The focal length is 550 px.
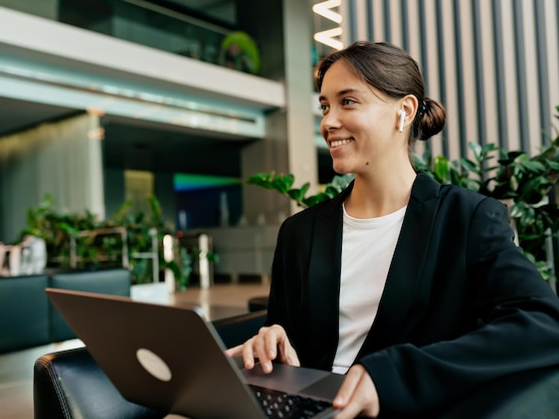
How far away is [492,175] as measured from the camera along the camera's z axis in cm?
251

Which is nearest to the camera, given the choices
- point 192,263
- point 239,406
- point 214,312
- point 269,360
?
point 239,406

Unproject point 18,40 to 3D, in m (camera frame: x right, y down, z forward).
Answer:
(-2.91, -1.89, 6.11)

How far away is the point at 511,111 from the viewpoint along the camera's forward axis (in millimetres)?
2443

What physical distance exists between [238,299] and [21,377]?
3.65 meters

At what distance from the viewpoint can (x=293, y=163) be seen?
31.9 feet

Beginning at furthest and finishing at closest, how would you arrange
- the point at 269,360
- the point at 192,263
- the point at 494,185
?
the point at 192,263 > the point at 494,185 > the point at 269,360

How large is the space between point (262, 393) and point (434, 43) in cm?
220

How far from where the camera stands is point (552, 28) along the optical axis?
7.55 feet

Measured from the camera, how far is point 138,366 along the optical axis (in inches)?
31.4

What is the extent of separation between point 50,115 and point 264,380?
752 centimetres

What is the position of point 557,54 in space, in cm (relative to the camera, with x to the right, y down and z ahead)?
(117, -65, 231)

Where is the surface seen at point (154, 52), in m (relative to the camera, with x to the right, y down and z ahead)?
(-1.73, -2.17, 7.58)

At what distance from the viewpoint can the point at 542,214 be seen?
6.68ft

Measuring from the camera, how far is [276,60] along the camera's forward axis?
9766 millimetres

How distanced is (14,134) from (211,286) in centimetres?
380

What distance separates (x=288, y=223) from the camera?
49.8 inches

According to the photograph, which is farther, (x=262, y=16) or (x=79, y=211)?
(x=262, y=16)

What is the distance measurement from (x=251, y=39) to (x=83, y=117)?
3594 millimetres

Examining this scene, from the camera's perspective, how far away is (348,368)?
1.08 meters

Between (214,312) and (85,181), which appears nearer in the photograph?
(214,312)

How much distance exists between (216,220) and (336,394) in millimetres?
16104

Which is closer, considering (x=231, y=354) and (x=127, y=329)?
(x=127, y=329)
